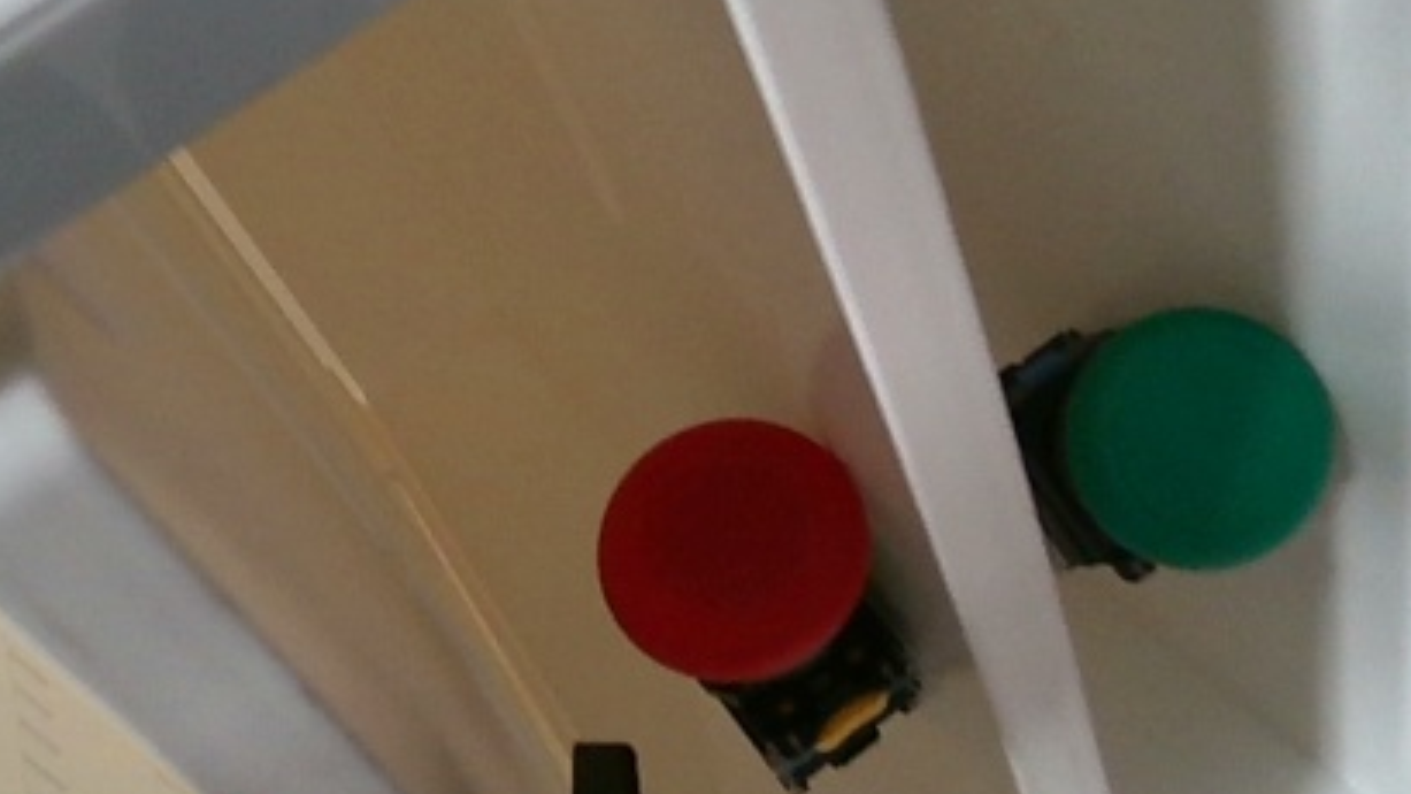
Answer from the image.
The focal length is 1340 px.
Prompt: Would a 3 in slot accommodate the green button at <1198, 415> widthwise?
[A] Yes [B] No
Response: A

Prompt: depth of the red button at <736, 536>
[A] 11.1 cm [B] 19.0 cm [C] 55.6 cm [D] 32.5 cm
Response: B

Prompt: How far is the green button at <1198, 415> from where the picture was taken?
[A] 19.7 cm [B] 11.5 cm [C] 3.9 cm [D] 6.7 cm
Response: A

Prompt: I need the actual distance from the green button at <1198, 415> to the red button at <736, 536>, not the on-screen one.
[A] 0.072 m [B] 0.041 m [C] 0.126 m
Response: A

